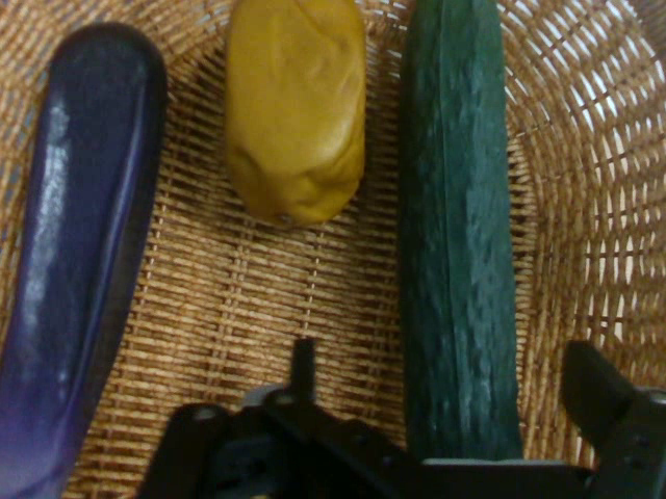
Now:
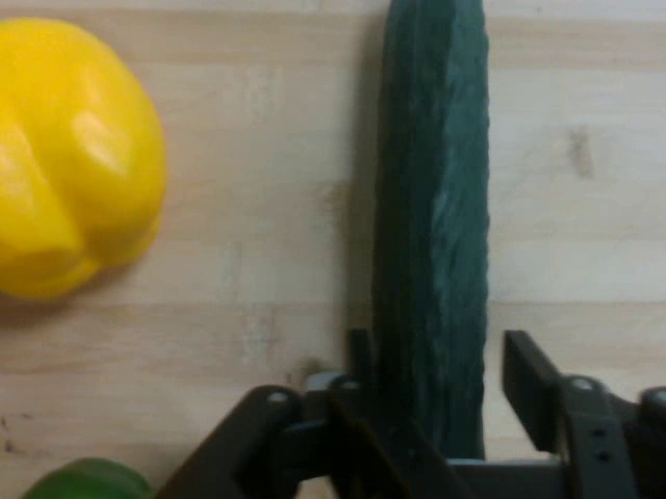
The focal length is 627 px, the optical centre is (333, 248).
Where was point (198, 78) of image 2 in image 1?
out of view
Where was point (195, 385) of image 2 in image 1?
out of view
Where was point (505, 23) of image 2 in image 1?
out of view
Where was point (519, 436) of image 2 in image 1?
out of view
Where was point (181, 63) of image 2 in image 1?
out of view
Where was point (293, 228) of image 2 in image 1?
out of view
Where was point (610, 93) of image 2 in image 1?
out of view
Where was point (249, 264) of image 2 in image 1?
out of view
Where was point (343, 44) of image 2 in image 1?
out of view
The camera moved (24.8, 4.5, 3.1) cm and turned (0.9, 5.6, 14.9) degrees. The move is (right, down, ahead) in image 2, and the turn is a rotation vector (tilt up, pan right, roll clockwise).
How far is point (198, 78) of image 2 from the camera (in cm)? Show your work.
Match in image 1: out of view, so can't triangulate
Depth ≈ 24.3 cm
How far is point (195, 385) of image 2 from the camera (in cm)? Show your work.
Match in image 1: out of view, so can't triangulate
Depth ≈ 21.7 cm
